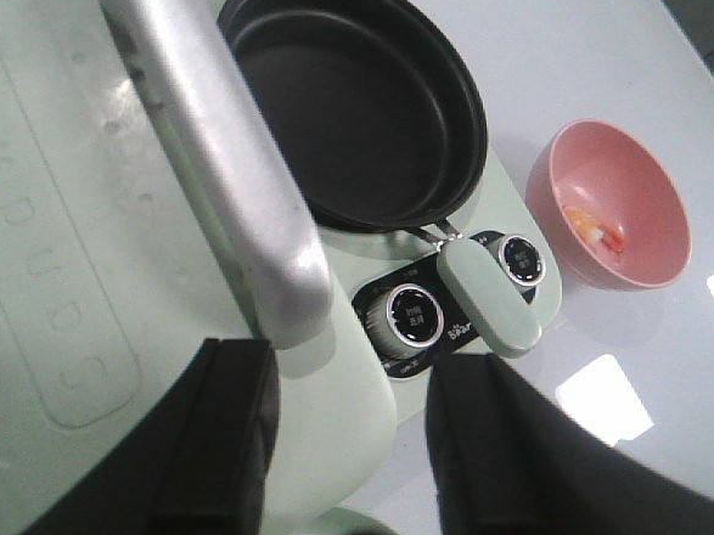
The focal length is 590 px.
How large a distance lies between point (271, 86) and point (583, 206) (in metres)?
0.276

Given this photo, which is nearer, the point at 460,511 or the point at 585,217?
the point at 460,511

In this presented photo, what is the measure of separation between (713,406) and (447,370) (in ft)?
1.538

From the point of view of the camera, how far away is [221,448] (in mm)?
84

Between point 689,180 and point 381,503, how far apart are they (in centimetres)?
46.8

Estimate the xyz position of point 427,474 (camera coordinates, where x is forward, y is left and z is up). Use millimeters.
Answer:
(343, -40, -117)

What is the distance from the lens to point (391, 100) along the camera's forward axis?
35.9 centimetres

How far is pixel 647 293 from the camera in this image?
0.497 metres

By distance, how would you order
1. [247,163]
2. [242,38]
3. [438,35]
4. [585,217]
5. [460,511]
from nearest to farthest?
1. [460,511]
2. [247,163]
3. [242,38]
4. [438,35]
5. [585,217]

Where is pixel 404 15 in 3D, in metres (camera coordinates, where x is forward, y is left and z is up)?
(0.362, -0.029, 0.155)

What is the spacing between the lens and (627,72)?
0.615 m

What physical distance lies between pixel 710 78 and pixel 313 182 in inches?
24.27

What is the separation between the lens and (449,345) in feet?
1.007

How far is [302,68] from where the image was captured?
0.335 meters

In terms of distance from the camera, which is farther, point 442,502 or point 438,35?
point 438,35

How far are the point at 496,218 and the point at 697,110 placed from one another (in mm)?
439

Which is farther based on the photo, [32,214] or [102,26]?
[102,26]

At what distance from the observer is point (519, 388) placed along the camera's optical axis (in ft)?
0.316

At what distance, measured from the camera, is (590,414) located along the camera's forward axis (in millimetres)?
419

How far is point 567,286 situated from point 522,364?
0.086 metres

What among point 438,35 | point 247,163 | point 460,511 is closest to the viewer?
point 460,511

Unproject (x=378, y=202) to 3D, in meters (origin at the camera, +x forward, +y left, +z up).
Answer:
(0.320, -0.012, 0.035)

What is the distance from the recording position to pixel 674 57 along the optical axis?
26.59 inches
